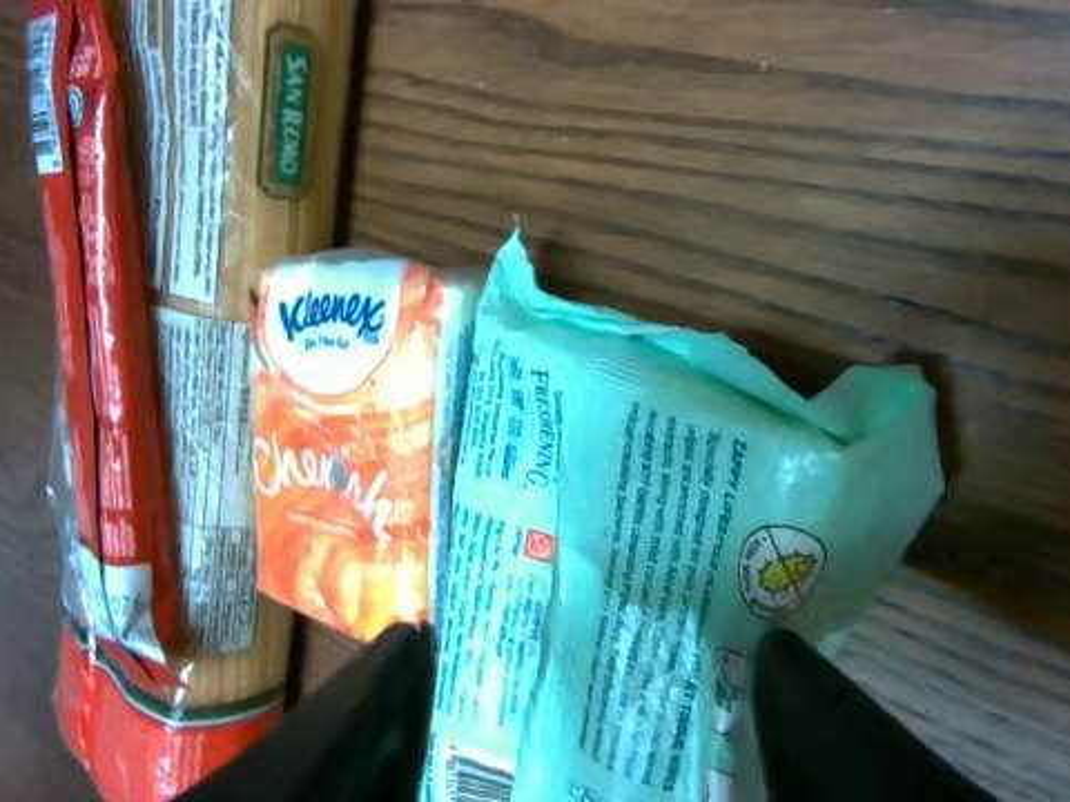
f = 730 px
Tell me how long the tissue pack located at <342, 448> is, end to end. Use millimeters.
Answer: 76 millimetres
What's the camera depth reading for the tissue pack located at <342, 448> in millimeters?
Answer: 136 millimetres
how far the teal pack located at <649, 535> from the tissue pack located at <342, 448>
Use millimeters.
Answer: 66 millimetres
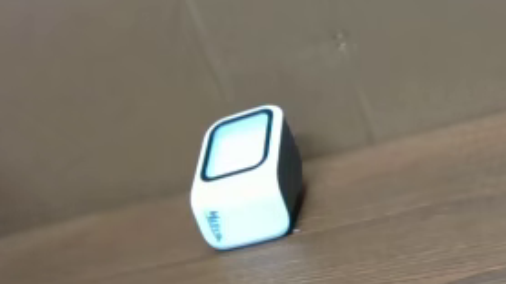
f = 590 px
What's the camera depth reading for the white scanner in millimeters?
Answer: 530 millimetres
